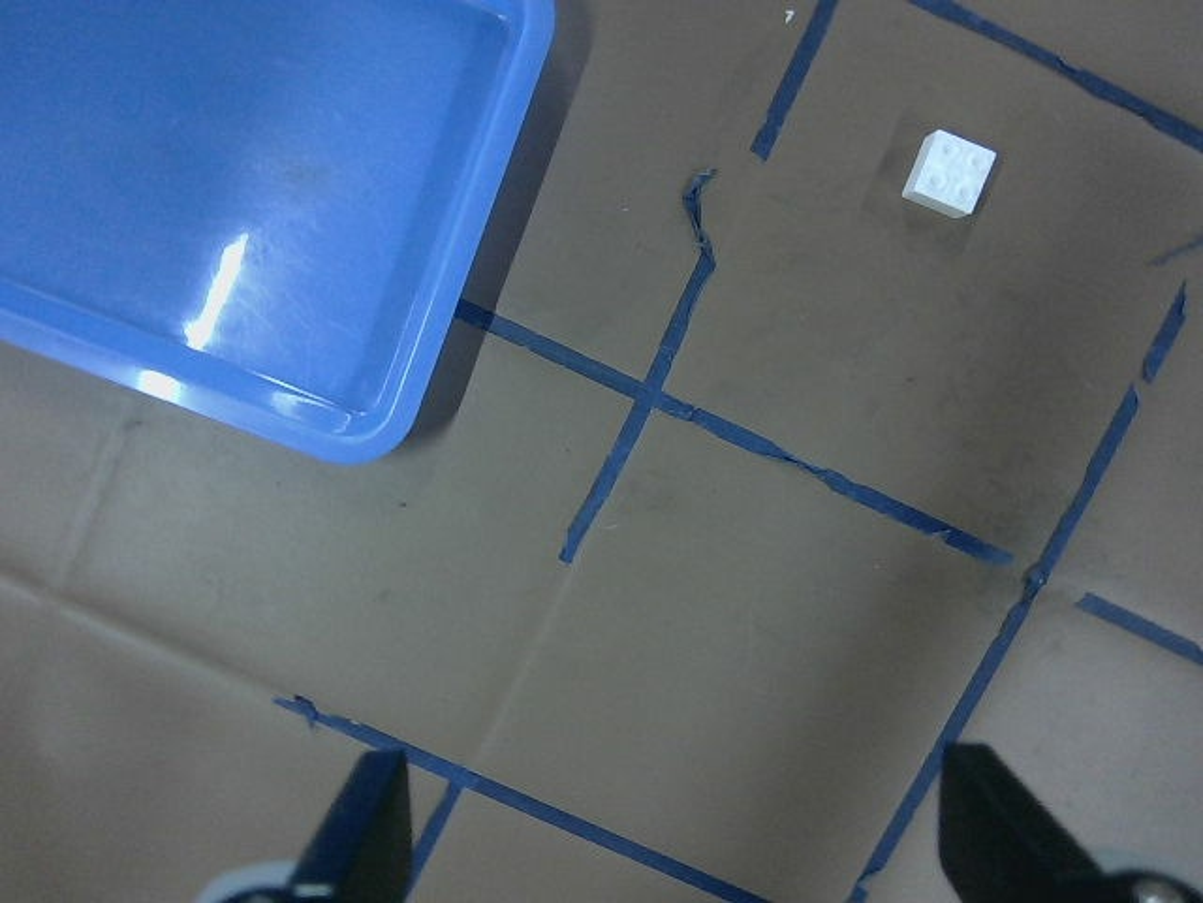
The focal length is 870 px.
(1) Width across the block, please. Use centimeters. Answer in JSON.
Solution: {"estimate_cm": 4}
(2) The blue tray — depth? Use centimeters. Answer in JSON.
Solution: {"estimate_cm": 45}
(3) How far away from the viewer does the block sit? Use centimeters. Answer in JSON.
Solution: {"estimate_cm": 43}
